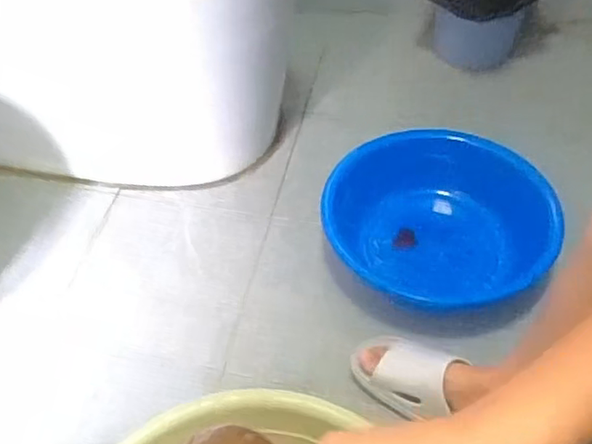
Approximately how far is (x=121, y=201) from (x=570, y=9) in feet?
3.186

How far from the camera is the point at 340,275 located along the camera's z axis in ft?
3.095

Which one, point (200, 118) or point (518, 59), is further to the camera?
point (518, 59)

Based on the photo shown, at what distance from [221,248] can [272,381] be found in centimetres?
25.3

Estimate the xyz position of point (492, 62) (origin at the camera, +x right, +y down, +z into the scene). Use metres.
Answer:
(0.419, -0.342, 1.272)

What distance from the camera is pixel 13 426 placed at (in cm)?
79.5

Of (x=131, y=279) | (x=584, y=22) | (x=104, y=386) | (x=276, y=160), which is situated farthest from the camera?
(x=584, y=22)

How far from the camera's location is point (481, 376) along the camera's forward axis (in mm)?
694

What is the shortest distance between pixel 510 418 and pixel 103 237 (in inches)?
33.03

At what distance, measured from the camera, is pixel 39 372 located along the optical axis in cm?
84.8

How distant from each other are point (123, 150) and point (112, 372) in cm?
42.7

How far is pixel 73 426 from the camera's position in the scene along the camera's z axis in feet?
2.553

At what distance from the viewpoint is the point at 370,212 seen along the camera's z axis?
98.3 cm

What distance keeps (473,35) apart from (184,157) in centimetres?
66.1

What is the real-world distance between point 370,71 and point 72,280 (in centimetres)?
71.5

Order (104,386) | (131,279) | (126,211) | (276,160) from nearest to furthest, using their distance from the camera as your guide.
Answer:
(104,386) < (131,279) < (126,211) < (276,160)

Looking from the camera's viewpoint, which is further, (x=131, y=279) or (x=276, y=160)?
(x=276, y=160)

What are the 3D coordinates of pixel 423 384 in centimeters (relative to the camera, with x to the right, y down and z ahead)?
(15.8, 20.2, 74.8)

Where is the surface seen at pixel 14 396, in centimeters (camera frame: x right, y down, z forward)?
(-40.4, 25.0, 82.2)

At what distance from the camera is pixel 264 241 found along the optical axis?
1.009 metres

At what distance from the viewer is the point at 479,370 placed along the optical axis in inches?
27.82

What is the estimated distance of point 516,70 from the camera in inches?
51.31

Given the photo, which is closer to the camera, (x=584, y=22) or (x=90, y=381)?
(x=90, y=381)
